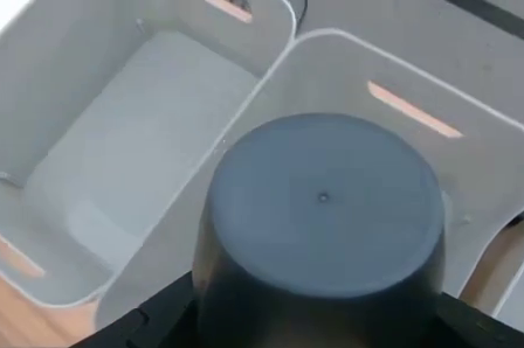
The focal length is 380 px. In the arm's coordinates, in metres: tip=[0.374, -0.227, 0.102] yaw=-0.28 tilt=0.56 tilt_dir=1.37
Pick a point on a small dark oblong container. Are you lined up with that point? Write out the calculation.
Small dark oblong container: pixel (323, 234)
Where the gripper would land: (303, 271)
Error right in the image ~ 0.002 m
Error up in the image ~ 0.005 m
Image right, in the arm's axes = (cos(yaw), sin(yaw)) = (cos(-0.28), sin(-0.28)) = (0.961, -0.276)
Image up, in the arm's axes = (-sin(yaw), cos(yaw)) = (0.276, 0.961)
Move = error right * image right + error up * image up = 0.002 * (0.961, -0.276) + 0.005 * (0.276, 0.961) = (0.003, 0.004) m
Goal = tip + move = (0.374, -0.227) + (0.003, 0.004) = (0.377, -0.223) m
Length of the move = sqrt(0.003**2 + 0.004**2) = 0.005 m
Lined up (within 0.02 m)? 0.005 < 0.02, so yes
